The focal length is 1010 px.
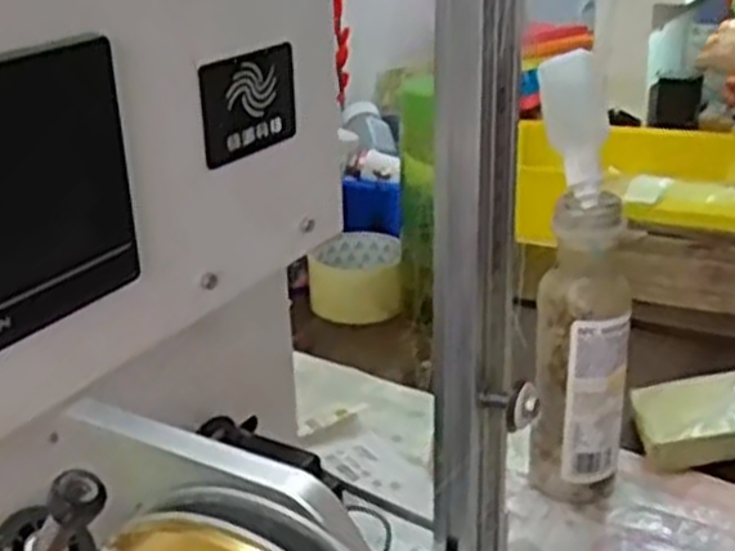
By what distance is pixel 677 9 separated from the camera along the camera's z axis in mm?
1047

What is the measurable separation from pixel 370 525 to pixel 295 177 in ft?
0.683

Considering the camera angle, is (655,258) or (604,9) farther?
(604,9)

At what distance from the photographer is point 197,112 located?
0.373 metres

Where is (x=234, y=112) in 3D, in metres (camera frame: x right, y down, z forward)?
(-0.051, -0.063, 0.388)

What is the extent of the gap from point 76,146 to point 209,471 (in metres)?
0.113

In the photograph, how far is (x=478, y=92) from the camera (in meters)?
0.380

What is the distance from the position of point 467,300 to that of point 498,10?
0.384 feet

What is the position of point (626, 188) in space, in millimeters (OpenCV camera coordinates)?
(209, -70, 817)

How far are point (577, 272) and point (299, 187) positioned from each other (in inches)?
7.07

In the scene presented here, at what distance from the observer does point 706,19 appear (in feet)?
3.823

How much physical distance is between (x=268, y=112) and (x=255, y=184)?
0.114 ft

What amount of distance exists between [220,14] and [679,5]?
77.9cm

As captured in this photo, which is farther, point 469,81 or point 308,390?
point 308,390

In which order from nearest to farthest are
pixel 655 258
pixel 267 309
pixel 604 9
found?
pixel 267 309
pixel 655 258
pixel 604 9

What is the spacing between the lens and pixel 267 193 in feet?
1.417

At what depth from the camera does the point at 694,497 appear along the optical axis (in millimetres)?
572

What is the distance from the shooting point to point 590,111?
54.7 cm

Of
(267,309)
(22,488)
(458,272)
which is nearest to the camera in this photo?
(22,488)

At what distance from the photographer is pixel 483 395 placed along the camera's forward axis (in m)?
0.430

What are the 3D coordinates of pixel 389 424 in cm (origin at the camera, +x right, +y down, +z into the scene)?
(1.5, 10.0, 67.5)

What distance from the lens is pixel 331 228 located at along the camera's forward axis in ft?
1.509

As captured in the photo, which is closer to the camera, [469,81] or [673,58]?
[469,81]
